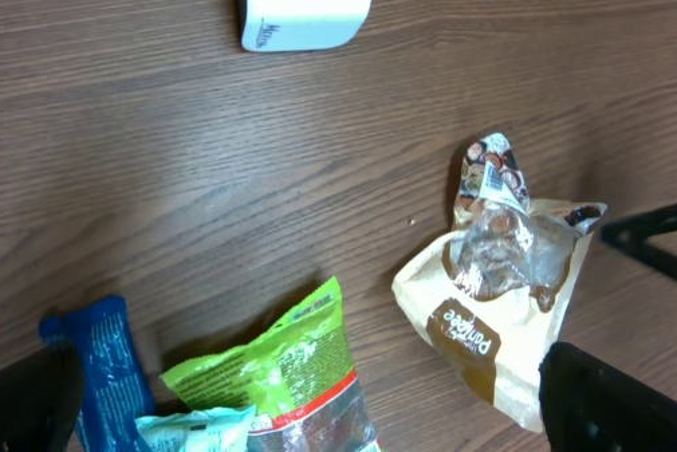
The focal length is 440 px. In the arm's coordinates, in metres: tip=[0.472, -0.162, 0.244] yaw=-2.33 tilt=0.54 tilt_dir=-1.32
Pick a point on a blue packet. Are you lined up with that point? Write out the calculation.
Blue packet: at (91, 326)
Where the gripper would land: (207, 252)
Gap right in the picture ~ -0.078 m
Gap up in the picture ~ -0.046 m
Picture right, in the arm's axes = (cos(yaw), sin(yaw)) = (cos(-2.33), sin(-2.33)) = (-0.688, -0.725)
Picture up, in the arm's axes = (-sin(yaw), cos(yaw)) = (0.725, -0.688)
Move = gap right * picture right + gap up * picture up = -0.078 * (-0.688, -0.725) + (-0.046) * (0.725, -0.688) = (0.020, 0.088) m
Target = tip + move = (0.472, -0.162) + (0.020, 0.088) = (0.492, -0.074) m
Length of the move = sqrt(0.020**2 + 0.088**2) = 0.090 m
Lined up (within 0.02 m)? 0.090 >= 0.02, so no
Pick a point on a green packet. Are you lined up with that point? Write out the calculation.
Green packet: at (287, 373)
Where the gripper would land: (207, 252)
Gap right in the picture ~ 0.054 m
Gap up in the picture ~ -0.086 m
Picture right, in the arm's axes = (cos(yaw), sin(yaw)) = (cos(-2.33), sin(-2.33)) = (-0.688, -0.725)
Picture up, in the arm's axes = (-sin(yaw), cos(yaw)) = (0.725, -0.688)
Move = gap right * picture right + gap up * picture up = 0.054 * (-0.688, -0.725) + (-0.086) * (0.725, -0.688) = (-0.100, 0.020) m
Target = tip + move = (0.472, -0.162) + (-0.100, 0.020) = (0.372, -0.142) m
Length of the move = sqrt((-0.100)**2 + 0.020**2) = 0.102 m
Lined up (within 0.02 m)? 0.102 >= 0.02, so no
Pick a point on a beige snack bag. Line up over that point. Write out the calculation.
Beige snack bag: at (484, 286)
Where the gripper would land: (207, 252)
Gap right in the picture ~ 0.228 m
Gap up in the picture ~ -0.029 m
Picture right, in the arm's axes = (cos(yaw), sin(yaw)) = (cos(-2.33), sin(-2.33)) = (-0.688, -0.725)
Picture up, in the arm's axes = (-sin(yaw), cos(yaw)) = (0.725, -0.688)
Move = gap right * picture right + gap up * picture up = 0.228 * (-0.688, -0.725) + (-0.029) * (0.725, -0.688) = (-0.178, -0.145) m
Target = tip + move = (0.472, -0.162) + (-0.178, -0.145) = (0.294, -0.307) m
Length of the move = sqrt((-0.178)**2 + (-0.145)**2) = 0.230 m
Lined up to begin with (within 0.02 m)? 0.230 >= 0.02, so no
